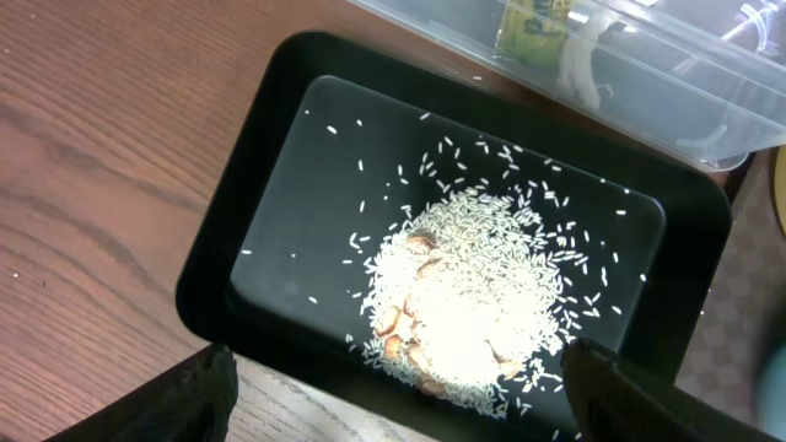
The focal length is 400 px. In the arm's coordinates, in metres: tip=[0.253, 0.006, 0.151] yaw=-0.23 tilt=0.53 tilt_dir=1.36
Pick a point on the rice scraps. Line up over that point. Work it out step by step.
Rice scraps: pixel (473, 289)
Going straight down, the gripper lands at: (397, 294)
Error right in the picture: about 0.047 m
Error up in the picture: about 0.004 m
Picture right, in the arm's axes = (cos(yaw), sin(yaw)) = (cos(-0.23), sin(-0.23)) = (0.974, -0.228)
Picture up, in the arm's axes = (-sin(yaw), cos(yaw)) = (0.228, 0.974)
Move = error right * picture right + error up * picture up = 0.047 * (0.974, -0.228) + 0.004 * (0.228, 0.974) = (0.047, -0.007) m
Target = tip + move = (0.253, 0.006) + (0.047, -0.007) = (0.300, -0.001) m
Length of the move = sqrt(0.047^2 + (-0.007)^2) = 0.048 m
Lined up to begin with (within 0.02 m)? 0.048 >= 0.02, so no
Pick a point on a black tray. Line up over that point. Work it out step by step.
Black tray: pixel (246, 233)
Going straight down, the gripper lands at: (397, 294)
Error right in the picture: about -0.099 m
Error up in the picture: about 0.038 m
Picture right, in the arm's axes = (cos(yaw), sin(yaw)) = (cos(-0.23), sin(-0.23)) = (0.974, -0.228)
Picture up, in the arm's axes = (-sin(yaw), cos(yaw)) = (0.228, 0.974)
Move = error right * picture right + error up * picture up = -0.099 * (0.974, -0.228) + 0.038 * (0.228, 0.974) = (-0.088, 0.060) m
Target = tip + move = (0.253, 0.006) + (-0.088, 0.060) = (0.165, 0.066) m
Length of the move = sqrt((-0.088)^2 + 0.060^2) = 0.107 m
Lined up to begin with (within 0.02 m)? 0.107 >= 0.02, so no
